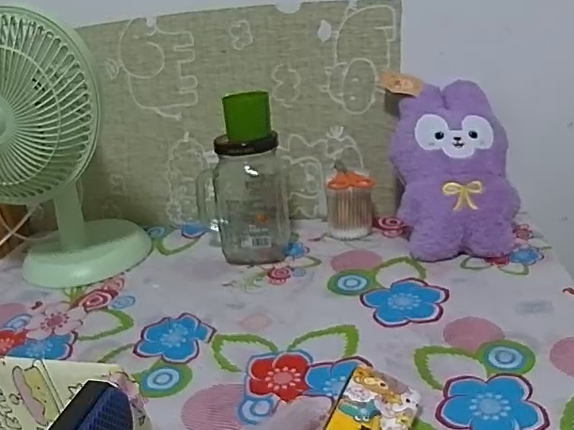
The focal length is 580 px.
The yellow tissue pack stays put; if you carried the purple plush rabbit there, would you move it right or left across the image? left
The purple plush rabbit wider than 20cm? no
If you start at the yellow tissue pack and move toward the purple plush rabbit in the picture, do you go down or up? up
From where the camera sits, is the purple plush rabbit farther or closer than the yellow tissue pack? farther
